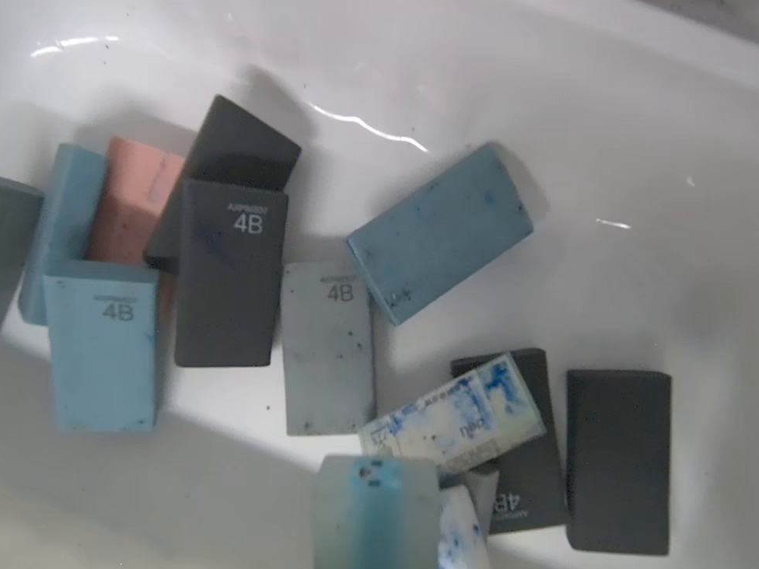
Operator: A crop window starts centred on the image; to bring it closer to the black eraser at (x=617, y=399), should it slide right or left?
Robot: right
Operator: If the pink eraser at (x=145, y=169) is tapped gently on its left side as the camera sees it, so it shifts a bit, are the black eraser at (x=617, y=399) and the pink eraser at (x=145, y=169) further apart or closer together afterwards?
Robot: closer together
